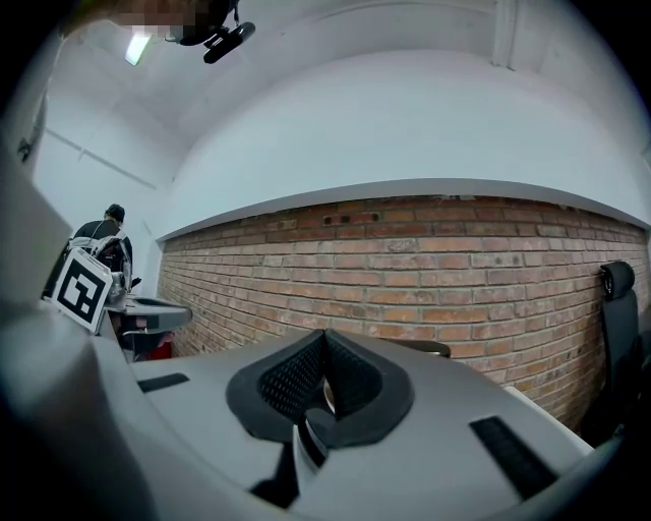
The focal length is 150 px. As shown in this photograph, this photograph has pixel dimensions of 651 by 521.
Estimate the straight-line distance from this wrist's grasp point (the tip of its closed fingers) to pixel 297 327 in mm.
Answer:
522

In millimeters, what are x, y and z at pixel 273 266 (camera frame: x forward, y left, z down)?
(681, 239, 47)

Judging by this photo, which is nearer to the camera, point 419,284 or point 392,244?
point 419,284

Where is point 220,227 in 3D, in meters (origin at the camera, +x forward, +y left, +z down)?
(0.944, 0.731, -0.197)

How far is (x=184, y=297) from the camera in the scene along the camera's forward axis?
97.8 cm

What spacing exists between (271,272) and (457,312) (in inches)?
28.77

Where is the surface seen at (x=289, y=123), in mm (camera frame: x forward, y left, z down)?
(695, 201, -738)

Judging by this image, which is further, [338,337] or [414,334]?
[414,334]

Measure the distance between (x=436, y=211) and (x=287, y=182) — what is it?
1.888 ft

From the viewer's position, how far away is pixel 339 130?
0.544m

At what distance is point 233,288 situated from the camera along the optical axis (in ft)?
2.473

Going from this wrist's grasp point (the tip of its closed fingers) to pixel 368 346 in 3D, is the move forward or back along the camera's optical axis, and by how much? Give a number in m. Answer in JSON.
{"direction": "back", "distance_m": 0.028}

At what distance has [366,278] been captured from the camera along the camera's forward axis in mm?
517

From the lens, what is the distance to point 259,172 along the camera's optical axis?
2.162ft

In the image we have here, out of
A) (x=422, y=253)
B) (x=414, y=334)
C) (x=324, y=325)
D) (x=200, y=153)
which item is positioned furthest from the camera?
(x=200, y=153)

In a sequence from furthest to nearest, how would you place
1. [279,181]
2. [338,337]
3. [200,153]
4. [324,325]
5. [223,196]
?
[200,153]
[223,196]
[279,181]
[324,325]
[338,337]

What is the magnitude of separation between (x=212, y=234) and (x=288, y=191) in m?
0.804

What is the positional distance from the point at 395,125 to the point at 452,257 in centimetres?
52.7

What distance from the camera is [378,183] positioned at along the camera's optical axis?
445 millimetres

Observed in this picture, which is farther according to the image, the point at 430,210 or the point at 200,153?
the point at 200,153

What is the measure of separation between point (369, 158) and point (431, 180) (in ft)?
0.701

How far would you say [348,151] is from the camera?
0.499m

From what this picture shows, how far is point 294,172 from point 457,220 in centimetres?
63.8

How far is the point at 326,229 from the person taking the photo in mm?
623

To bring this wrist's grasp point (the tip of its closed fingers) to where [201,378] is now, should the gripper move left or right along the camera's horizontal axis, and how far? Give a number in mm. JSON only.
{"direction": "left", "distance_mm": 43}

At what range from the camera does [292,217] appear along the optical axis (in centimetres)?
70.5

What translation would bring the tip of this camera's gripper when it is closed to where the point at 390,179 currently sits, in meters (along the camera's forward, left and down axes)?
(0.314, -0.202, -0.284)
